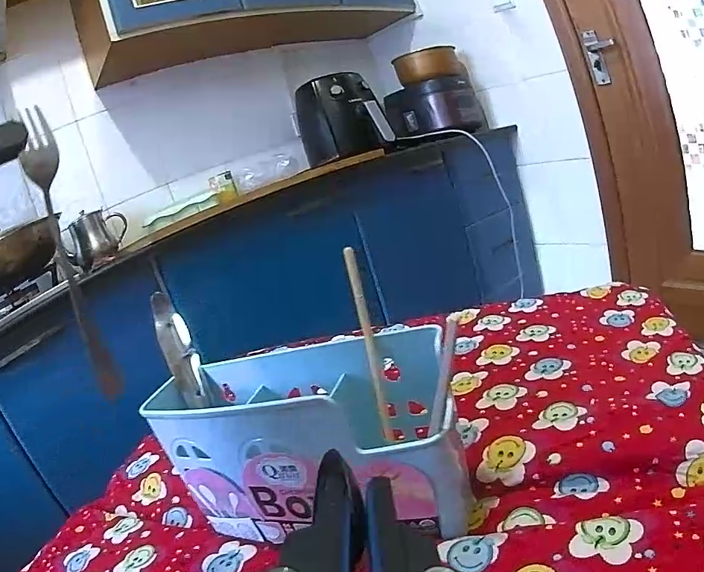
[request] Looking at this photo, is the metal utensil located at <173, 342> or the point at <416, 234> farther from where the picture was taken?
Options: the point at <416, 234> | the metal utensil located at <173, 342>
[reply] the point at <416, 234>
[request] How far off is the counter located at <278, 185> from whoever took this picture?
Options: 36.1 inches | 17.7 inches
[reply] 36.1 inches
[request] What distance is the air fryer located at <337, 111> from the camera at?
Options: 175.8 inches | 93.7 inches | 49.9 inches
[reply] 49.9 inches
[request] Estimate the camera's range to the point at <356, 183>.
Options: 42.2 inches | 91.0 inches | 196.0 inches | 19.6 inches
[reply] 42.2 inches
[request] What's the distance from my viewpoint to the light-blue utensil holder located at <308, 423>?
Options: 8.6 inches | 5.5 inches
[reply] 8.6 inches
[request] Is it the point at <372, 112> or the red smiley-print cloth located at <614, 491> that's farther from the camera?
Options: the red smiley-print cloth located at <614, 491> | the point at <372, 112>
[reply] the point at <372, 112>
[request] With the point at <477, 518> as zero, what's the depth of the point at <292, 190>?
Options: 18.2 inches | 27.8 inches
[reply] 27.8 inches
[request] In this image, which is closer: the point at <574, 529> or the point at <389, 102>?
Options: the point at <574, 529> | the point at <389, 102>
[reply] the point at <574, 529>
